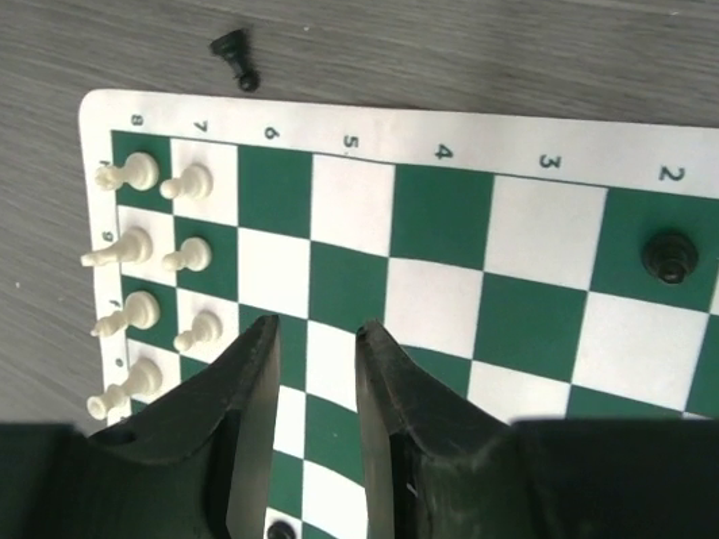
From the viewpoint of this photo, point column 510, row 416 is 23.5 cm away.
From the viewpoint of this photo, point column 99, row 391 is 33.5 cm away.
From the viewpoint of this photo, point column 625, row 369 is 21.2 cm away.
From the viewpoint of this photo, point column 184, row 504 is 5.4 cm away.
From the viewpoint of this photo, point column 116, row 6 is 25.7 cm away.
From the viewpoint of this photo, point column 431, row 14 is 20.5 cm away.
